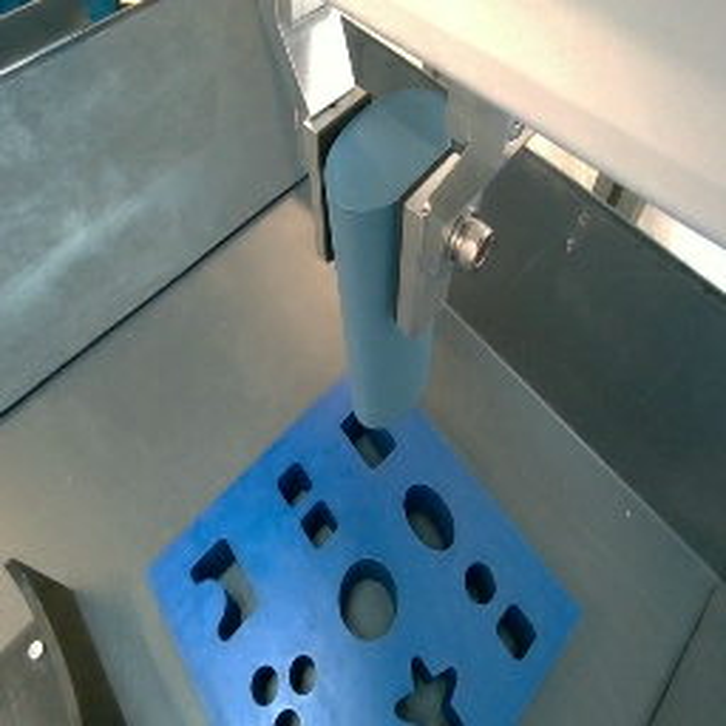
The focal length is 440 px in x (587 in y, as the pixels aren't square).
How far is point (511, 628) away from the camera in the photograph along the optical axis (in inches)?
13.05

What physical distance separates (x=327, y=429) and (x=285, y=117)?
0.341 m

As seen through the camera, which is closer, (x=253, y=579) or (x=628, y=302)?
(x=253, y=579)

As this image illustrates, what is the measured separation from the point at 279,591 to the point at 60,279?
1.264 feet

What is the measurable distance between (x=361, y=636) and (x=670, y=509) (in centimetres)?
27.6

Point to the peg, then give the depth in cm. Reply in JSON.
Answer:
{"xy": [384, 299], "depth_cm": 13.8}

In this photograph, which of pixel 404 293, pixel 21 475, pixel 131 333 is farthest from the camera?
pixel 131 333

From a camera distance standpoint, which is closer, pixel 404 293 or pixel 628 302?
pixel 404 293

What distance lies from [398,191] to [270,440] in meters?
0.335

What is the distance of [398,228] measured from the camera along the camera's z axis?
119 millimetres

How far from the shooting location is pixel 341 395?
0.387m

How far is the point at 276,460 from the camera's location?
0.362 meters

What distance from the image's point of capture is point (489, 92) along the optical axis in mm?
74

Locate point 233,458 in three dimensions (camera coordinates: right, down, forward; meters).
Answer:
(-0.114, 0.067, 0.417)

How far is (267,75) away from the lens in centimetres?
54.6

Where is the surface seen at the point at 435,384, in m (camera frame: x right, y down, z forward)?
(0.081, 0.016, 0.445)

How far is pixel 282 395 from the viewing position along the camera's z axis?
0.444 metres

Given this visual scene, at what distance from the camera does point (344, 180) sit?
0.118 meters

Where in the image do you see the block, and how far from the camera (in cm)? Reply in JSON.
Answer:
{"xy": [299, 582], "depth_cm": 32.2}
